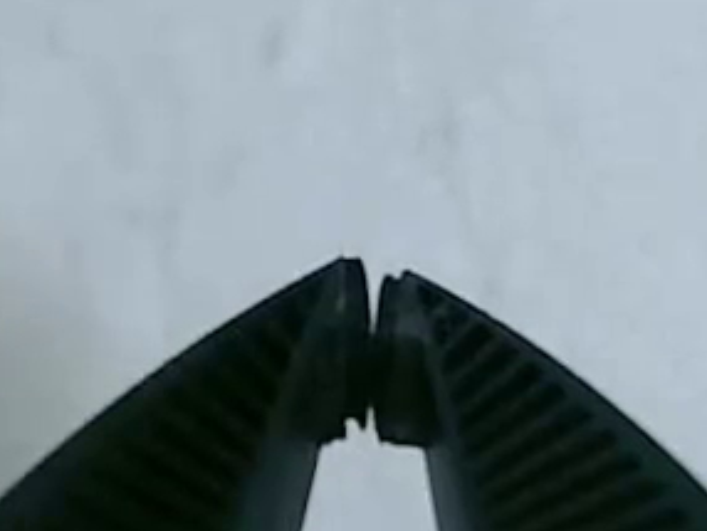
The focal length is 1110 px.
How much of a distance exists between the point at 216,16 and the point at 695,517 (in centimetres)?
18.6

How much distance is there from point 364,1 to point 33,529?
18.2 cm

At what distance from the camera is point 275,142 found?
24.3 cm

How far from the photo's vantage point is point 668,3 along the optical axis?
0.258m

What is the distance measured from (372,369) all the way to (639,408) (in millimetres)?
111

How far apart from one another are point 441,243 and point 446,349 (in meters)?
0.117

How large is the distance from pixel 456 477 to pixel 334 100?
0.505ft

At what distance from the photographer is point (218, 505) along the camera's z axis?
0.325 feet

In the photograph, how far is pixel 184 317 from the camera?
0.231 metres

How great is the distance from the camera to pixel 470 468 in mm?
103

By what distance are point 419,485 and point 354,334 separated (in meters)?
0.097

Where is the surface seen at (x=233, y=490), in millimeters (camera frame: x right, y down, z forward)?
(-10, 19, 101)

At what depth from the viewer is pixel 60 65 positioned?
247 mm

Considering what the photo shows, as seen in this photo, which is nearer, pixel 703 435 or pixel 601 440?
pixel 601 440

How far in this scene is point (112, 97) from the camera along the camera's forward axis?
245 mm

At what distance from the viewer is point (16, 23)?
0.819ft

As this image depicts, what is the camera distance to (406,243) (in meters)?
0.237

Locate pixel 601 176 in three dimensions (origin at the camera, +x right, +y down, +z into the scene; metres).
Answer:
(0.055, -0.020, 0.244)

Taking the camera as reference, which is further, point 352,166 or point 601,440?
point 352,166

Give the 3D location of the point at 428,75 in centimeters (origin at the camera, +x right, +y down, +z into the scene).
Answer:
(1.7, -4.3, 25.0)

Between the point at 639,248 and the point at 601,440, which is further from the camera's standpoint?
the point at 639,248
